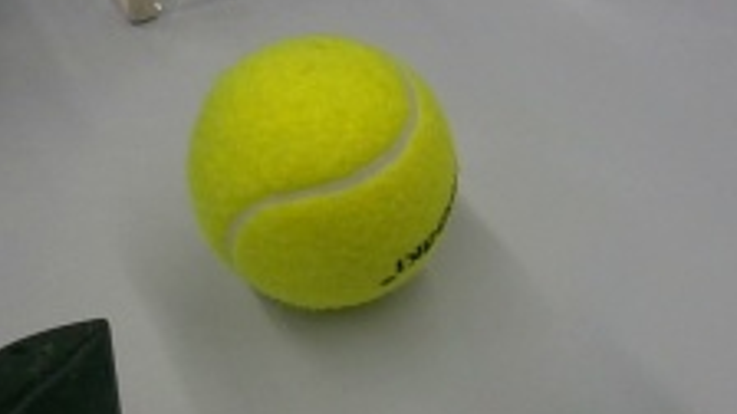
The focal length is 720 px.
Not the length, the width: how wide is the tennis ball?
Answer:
6.2 cm
